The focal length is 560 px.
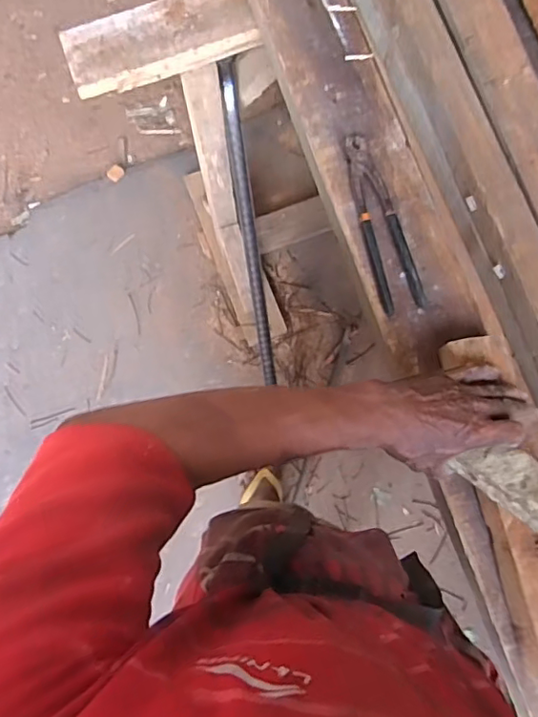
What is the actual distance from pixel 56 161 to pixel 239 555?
4.992ft

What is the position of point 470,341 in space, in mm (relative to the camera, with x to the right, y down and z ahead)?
(214, -18, 576)

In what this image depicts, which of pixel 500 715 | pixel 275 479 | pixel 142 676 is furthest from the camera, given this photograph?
pixel 275 479

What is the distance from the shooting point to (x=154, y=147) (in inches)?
65.43

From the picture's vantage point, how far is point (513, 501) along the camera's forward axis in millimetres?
485

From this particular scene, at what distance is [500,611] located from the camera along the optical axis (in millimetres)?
549

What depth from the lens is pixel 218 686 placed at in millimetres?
222

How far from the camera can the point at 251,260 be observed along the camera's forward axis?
3.582 feet

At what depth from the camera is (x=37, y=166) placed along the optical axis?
1697mm

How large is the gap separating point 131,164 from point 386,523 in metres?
1.23

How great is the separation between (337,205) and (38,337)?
1140mm

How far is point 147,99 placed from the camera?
5.635 feet

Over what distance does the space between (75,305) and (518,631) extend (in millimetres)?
1351

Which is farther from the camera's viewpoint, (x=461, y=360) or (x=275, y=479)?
(x=275, y=479)

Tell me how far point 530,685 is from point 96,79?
87.9cm

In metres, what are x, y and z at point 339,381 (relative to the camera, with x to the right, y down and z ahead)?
(0.188, 0.061, 1.478)

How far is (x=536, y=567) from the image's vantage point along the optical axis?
517mm

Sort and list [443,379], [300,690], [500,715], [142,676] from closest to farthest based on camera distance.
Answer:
[142,676] → [300,690] → [500,715] → [443,379]

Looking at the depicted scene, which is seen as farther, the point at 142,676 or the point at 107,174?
the point at 107,174

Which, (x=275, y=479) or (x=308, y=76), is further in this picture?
(x=275, y=479)

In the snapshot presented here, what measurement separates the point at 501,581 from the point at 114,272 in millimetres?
1308

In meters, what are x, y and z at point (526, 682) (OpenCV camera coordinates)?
(0.250, 0.314, 0.531)

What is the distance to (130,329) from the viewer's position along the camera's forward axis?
1.54 metres
